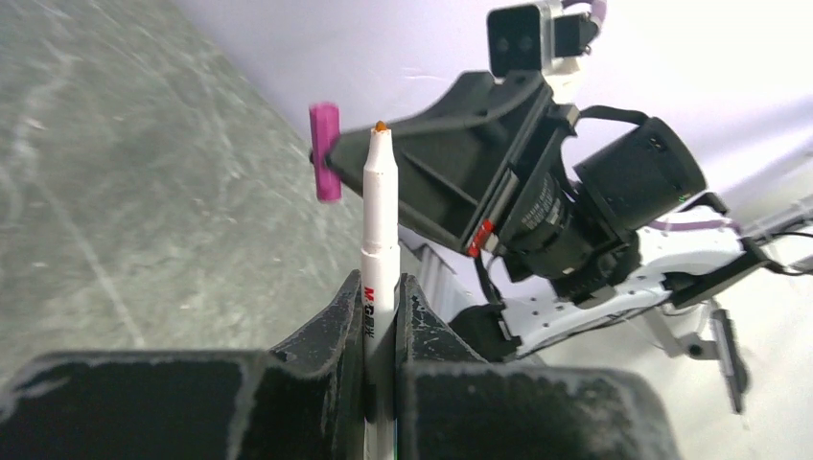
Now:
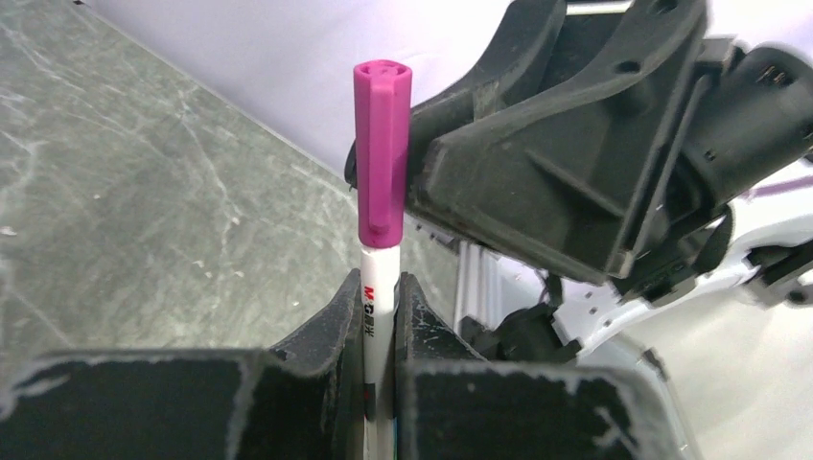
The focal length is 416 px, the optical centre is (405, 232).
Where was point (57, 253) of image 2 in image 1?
[76, 155]
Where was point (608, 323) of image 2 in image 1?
[547, 324]
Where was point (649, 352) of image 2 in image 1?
hidden
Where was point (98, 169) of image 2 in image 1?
[122, 95]
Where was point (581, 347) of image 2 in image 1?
[522, 343]
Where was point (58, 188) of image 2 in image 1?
[85, 101]
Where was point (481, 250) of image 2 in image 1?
[441, 261]
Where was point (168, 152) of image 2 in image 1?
[185, 100]
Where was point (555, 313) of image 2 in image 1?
[502, 312]
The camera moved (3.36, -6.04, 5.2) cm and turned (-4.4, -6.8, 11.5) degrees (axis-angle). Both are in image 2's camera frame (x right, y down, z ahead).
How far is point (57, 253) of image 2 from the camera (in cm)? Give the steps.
Same point in image 1: (76, 155)
Lens distortion: small
With the camera's turn undone = (76, 155) rotated by (4.4, 6.8, -11.5) degrees = (136, 188)
Parallax in x = 136 - 57 = 79 px
Pixels from centre = 136 - 405 = -269 px
Depth = (focal length * move right - pixels from centre * move ahead) / parallax = (416 * 3.36 - (-269) * 5.2) / 79 = (1397.76 - (-1398.8)) / 79 = 2796.56 / 79 = 35.4 cm
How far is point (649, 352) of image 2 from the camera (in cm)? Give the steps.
Same point in image 1: hidden, so can't triangulate
Estimated depth ~ 92.6 cm
